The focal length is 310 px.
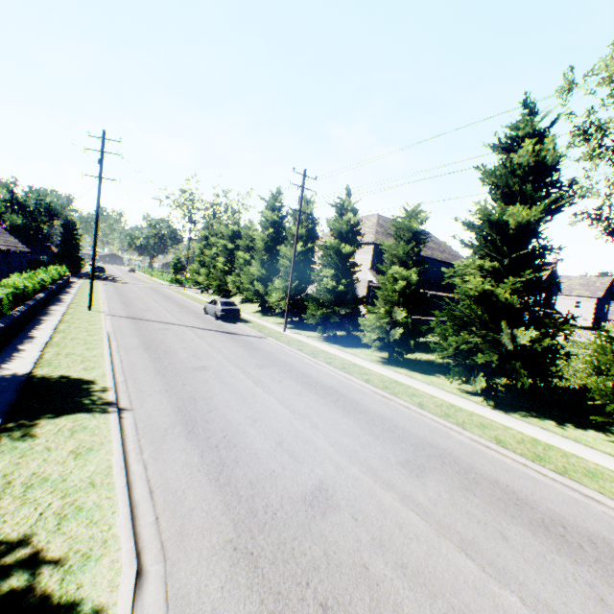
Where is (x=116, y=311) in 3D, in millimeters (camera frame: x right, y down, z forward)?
(-14219, 322, 22922)

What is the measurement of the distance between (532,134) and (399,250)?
7092 mm

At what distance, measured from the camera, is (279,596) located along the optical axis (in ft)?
12.5

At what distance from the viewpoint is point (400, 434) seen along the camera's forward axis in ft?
28.8

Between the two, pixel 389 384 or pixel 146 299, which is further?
pixel 146 299

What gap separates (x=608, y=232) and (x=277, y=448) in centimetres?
3106

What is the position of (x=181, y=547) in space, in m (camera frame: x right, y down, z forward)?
(-1.77, 3.40, 4.34)

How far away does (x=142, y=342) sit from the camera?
14.9m

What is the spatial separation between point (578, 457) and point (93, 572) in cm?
1130

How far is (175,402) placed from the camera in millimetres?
8898

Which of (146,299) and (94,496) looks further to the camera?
(146,299)

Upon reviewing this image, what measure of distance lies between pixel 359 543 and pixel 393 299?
44.6 feet

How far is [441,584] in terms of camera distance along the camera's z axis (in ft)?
14.0

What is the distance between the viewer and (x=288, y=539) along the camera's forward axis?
184 inches

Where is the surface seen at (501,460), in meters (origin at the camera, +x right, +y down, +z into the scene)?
(5.08, 4.02, 8.02)

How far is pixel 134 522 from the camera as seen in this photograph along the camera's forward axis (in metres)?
4.65

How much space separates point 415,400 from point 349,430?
4110 millimetres

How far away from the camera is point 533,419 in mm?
11438

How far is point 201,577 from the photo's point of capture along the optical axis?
3932 mm

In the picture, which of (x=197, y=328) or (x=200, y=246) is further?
(x=200, y=246)

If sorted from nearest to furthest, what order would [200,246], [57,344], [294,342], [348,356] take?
[57,344], [348,356], [294,342], [200,246]

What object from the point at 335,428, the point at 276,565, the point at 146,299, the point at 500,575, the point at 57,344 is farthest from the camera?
the point at 146,299

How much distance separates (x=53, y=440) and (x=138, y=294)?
1356 inches
